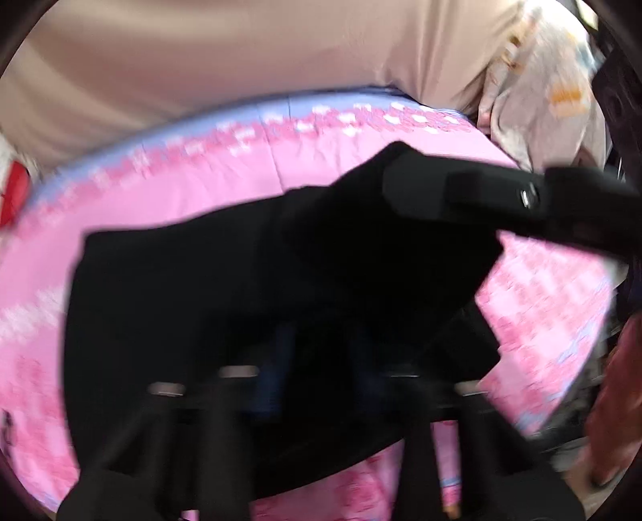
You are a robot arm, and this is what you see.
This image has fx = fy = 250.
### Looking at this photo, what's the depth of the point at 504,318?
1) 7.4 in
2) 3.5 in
1

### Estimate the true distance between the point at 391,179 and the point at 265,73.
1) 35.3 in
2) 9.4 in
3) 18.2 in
3

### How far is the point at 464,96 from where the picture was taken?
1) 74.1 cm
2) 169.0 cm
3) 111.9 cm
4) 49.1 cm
4

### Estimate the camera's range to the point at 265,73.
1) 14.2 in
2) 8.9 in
1

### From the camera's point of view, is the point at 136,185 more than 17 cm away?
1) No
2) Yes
2

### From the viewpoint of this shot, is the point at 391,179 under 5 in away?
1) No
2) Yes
2

